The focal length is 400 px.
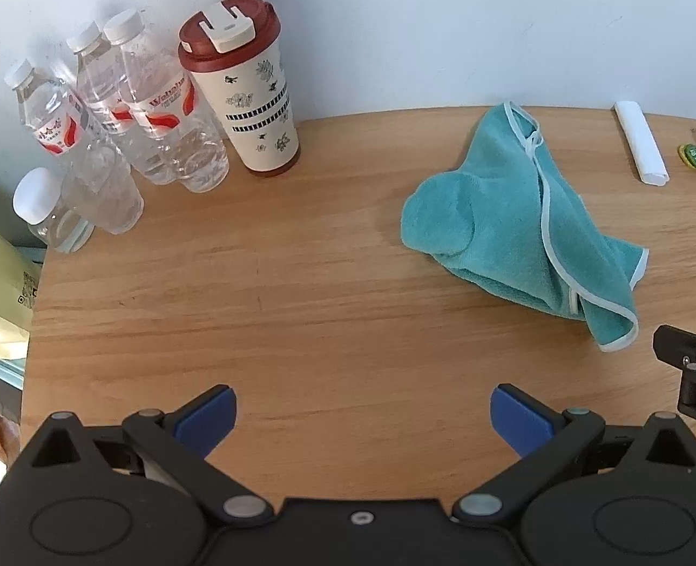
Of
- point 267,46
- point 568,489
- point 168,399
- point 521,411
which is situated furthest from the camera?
point 168,399

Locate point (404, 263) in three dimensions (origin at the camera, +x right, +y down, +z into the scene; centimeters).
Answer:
(5.0, -1.7, 36.1)

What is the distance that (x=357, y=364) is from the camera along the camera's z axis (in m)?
0.332

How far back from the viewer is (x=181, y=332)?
14.28 inches

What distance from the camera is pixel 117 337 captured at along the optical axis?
1.211ft

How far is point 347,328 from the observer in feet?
1.133

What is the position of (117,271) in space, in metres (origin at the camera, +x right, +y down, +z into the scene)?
(-0.257, -0.013, 0.400)

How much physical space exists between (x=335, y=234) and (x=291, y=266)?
5.2 centimetres

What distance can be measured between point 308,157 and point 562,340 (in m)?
0.314

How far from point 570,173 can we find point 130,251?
49.1cm

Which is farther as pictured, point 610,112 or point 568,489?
point 610,112

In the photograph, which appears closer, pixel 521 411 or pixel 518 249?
pixel 521 411

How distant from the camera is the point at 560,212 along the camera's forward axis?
11.15 inches

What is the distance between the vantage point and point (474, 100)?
41.6 cm

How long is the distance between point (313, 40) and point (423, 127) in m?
0.155

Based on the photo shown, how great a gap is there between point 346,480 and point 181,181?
0.340 m

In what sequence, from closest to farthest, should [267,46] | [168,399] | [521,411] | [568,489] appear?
[568,489] → [521,411] → [267,46] → [168,399]

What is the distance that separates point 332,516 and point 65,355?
1.462 feet

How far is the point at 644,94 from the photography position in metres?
0.371

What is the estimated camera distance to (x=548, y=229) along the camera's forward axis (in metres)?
0.272

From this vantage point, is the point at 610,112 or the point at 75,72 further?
the point at 610,112

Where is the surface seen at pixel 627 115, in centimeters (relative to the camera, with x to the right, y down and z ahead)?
(34.3, -21.0, 38.1)

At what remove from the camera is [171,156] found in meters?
0.361
